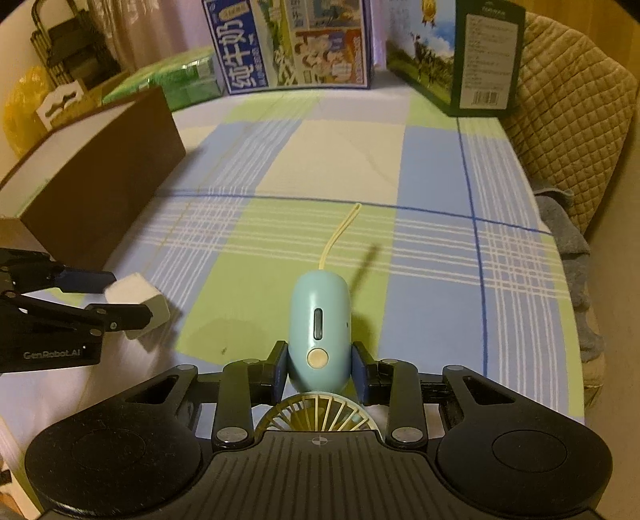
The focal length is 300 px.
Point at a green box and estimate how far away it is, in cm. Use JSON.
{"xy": [459, 51], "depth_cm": 28.2}
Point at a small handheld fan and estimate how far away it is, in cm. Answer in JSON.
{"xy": [310, 410], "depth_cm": 10.4}
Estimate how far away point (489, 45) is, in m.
0.267
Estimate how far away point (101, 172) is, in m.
0.241
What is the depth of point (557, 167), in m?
0.493
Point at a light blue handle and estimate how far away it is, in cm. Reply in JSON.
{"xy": [319, 289], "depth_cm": 14.0}
